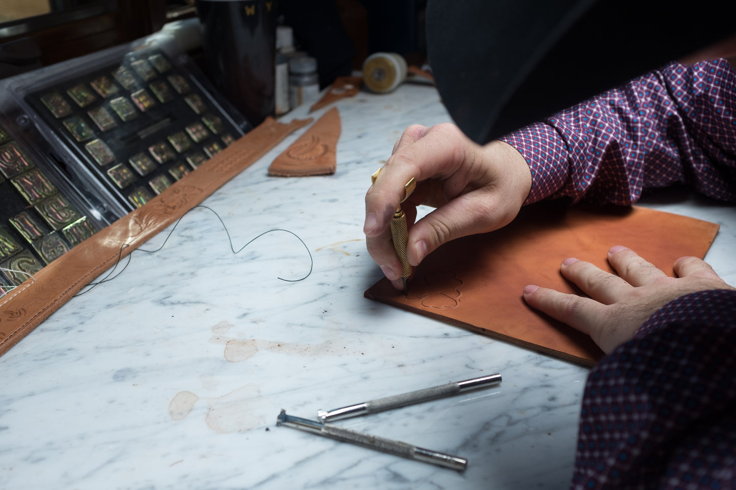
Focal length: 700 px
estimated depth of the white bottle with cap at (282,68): 84 centimetres
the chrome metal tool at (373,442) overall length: 11 centimetres
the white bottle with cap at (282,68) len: 11 centimetres
